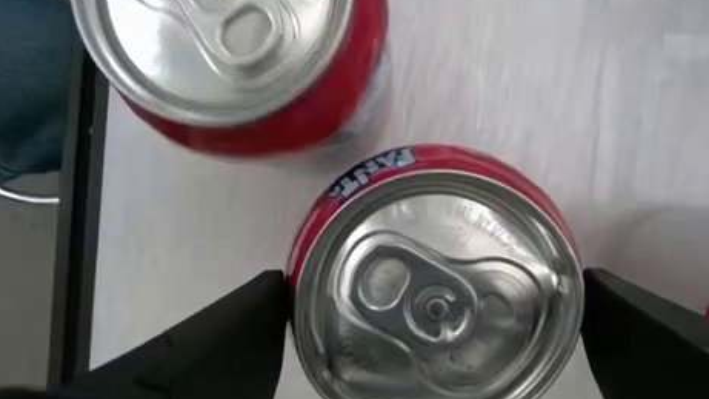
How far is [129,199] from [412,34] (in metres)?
0.14

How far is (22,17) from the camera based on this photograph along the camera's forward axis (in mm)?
336

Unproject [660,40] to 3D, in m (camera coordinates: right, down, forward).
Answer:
(0.129, -0.067, 0.204)

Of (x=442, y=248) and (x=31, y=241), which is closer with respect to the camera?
(x=442, y=248)

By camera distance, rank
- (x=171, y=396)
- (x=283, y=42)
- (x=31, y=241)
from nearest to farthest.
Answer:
(x=171, y=396) → (x=283, y=42) → (x=31, y=241)

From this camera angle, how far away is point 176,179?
0.23 meters

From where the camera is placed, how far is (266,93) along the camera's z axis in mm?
95

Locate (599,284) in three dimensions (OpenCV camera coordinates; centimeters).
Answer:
(5.1, 1.8, 10.0)

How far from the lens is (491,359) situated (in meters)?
0.10

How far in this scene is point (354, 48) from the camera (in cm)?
9.9

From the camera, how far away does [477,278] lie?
9.6cm

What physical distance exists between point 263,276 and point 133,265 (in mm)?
153

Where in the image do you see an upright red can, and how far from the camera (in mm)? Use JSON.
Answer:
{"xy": [428, 295], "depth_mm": 97}

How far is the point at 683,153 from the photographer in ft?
0.67

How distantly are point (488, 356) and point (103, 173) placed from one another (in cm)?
19.7

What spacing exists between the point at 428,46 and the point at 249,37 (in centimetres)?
13.3

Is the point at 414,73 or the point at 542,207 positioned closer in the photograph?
the point at 542,207

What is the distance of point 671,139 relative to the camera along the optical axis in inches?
8.05
